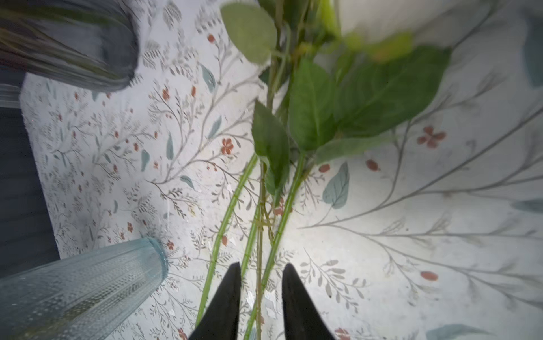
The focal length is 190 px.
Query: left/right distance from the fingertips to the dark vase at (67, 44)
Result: 19.0 cm to the left to line up with the dark vase at (67, 44).
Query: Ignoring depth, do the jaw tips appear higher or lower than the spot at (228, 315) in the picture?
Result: In the picture, the jaw tips appear higher than the spot at (228, 315).
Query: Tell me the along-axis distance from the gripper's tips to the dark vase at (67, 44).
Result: Approx. 15.9 cm.
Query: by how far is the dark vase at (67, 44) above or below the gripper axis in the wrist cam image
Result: You need 10.4 cm up.
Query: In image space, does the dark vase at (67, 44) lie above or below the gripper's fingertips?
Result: In the picture, the dark vase at (67, 44) is above the gripper's fingertips.
